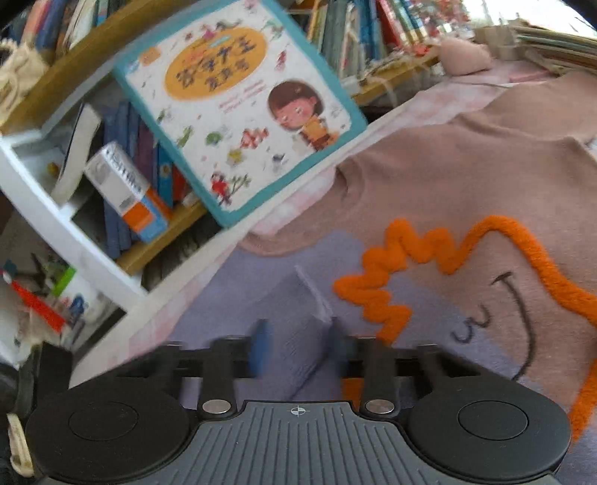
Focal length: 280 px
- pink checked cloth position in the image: <157, 328>
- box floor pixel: Not in frame.
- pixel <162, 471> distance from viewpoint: 37 millimetres.
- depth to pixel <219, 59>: 279 millimetres.
